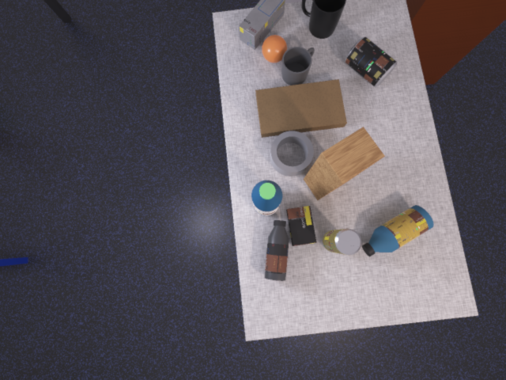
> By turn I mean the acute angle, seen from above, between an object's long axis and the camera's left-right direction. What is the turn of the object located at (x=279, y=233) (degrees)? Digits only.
84
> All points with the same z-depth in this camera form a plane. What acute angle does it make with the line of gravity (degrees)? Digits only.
80
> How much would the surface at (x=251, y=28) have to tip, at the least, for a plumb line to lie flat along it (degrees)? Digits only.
89
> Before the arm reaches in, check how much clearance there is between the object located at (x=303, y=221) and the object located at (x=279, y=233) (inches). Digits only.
0.3
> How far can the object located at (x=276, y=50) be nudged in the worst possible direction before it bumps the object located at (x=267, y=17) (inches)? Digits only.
0.9
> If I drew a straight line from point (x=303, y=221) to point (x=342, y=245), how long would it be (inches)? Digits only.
5.4
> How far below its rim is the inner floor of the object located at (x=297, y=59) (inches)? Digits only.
2.4
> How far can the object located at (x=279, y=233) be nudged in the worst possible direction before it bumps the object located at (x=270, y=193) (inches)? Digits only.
0.6
